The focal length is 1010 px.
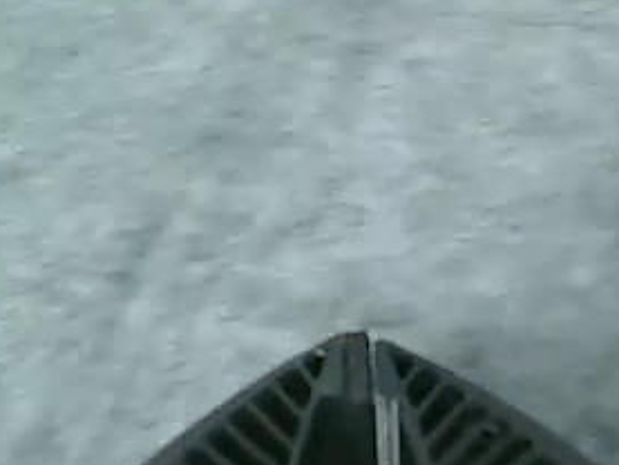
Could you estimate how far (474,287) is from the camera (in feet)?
0.584

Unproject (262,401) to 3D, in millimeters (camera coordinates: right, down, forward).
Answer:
(-5, 19, 118)

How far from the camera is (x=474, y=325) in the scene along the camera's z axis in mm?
176

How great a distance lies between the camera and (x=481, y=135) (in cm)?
18.9

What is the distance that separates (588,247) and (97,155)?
0.298 feet

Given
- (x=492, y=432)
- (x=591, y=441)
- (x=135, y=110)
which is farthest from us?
(x=135, y=110)

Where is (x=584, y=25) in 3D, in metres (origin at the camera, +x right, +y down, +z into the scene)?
(0.056, -0.042, 0.199)

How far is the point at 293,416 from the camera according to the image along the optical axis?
0.380 feet

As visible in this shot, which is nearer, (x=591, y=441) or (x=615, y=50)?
(x=591, y=441)

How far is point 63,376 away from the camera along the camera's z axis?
0.173 meters

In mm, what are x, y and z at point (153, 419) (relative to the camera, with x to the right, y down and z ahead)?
(-25, 30, 170)

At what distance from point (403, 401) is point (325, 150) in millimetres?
80

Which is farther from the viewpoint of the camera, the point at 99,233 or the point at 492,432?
the point at 99,233

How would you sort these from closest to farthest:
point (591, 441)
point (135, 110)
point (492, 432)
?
point (492, 432)
point (591, 441)
point (135, 110)

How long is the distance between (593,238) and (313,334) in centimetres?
5.4

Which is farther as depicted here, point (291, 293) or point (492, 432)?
point (291, 293)

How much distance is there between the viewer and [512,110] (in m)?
0.191

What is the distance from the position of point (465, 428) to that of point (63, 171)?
10.2 centimetres

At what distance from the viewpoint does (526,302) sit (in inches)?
6.96

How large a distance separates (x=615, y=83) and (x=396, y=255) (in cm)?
5.8

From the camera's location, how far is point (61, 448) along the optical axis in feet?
0.552

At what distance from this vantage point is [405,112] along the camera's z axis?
0.626 ft

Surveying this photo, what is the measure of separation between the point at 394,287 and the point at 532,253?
2.6 centimetres
